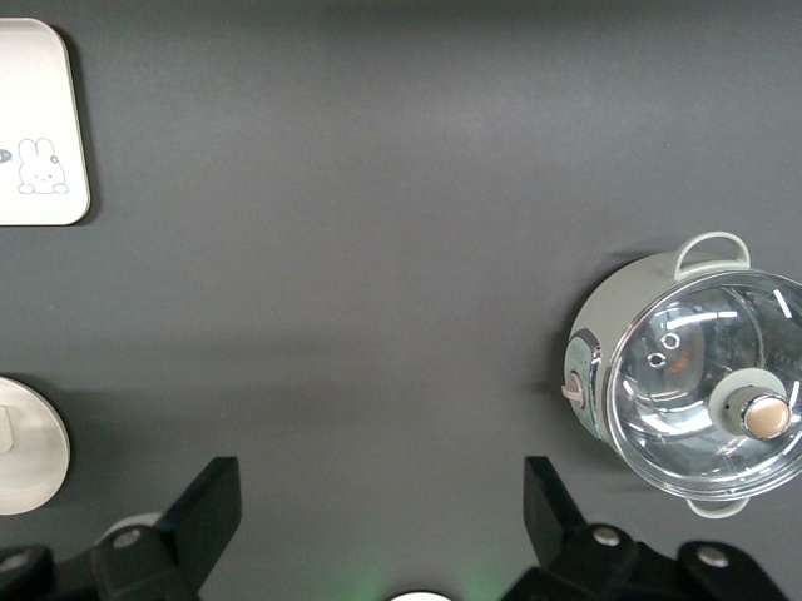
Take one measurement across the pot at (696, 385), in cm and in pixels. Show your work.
Actual size ≈ 25.5 cm
Opposite edges: (681, 246), (681, 497)
Apparent size = 497 − 246 = 251 px
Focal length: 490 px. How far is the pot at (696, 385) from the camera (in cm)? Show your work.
Distance from the camera = focal length × actual size ÷ apparent size = 490 × 25.5 ÷ 251 = 49.8 cm
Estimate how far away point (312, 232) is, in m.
0.572
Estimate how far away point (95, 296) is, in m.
0.595
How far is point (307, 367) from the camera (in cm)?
61.1
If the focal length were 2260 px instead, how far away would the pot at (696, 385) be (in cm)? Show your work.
Distance from the camera = focal length × actual size ÷ apparent size = 2260 × 25.5 ÷ 251 = 229.6 cm
